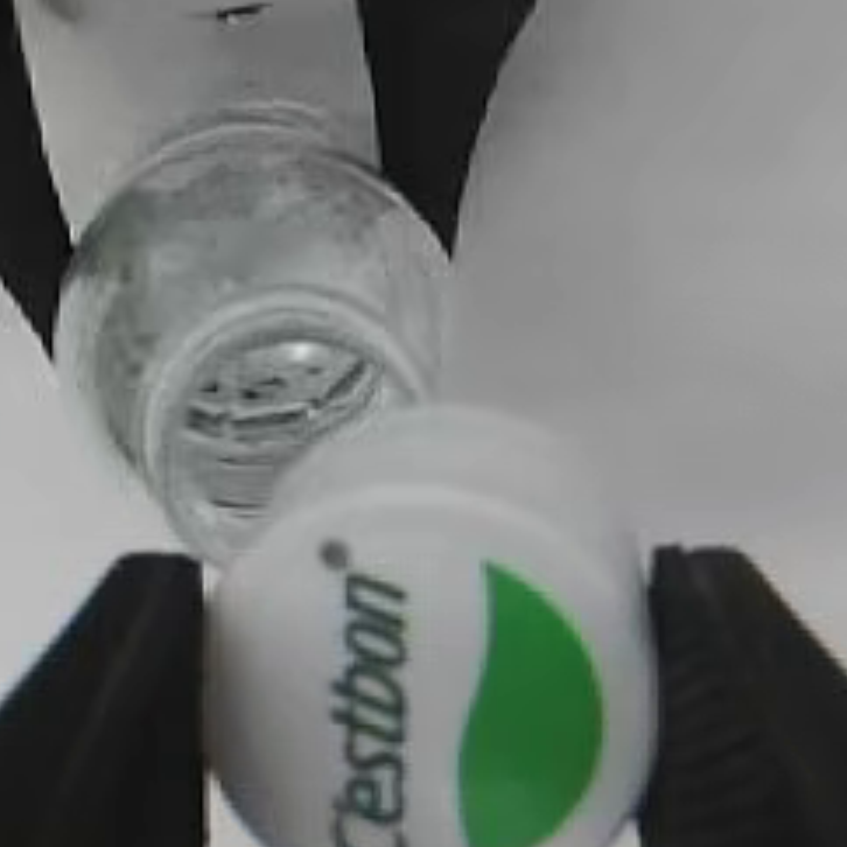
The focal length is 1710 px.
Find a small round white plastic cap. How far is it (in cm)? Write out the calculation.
Position in the image: (428, 635)
Endpoints: (208, 663), (652, 663)
Apparent span = 652 - 208 = 444 px
Actual span ≈ 2.9 cm
Distance = focal length * actual span / apparent span = 1710 * 2.9 / 444 = 11.2 cm
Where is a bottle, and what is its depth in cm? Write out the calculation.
Position in the image: (257, 285)
Endpoints: (102, 425), (391, 187)
Apparent span = sqrt((391 - 102)^2 + (425 - 187)^2) = 374 px
Actual span ≈ 5.4 cm
Distance = focal length * actual span / apparent span = 1710 * 5.4 / 374 = 24.7 cm
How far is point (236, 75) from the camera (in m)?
0.346
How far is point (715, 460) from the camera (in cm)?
36.6
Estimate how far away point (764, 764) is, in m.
0.090
